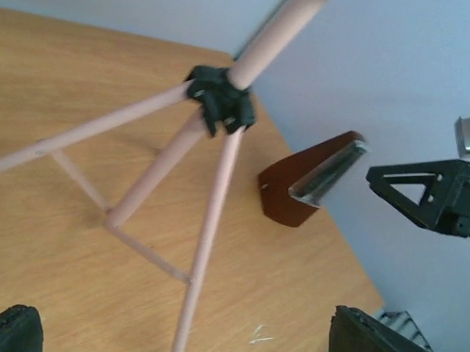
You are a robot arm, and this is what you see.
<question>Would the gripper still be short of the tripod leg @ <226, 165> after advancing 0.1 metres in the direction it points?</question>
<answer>Yes</answer>
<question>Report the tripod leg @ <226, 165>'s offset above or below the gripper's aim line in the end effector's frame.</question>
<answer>Down: 0.038 metres</answer>
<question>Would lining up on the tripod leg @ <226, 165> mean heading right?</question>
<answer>Yes</answer>
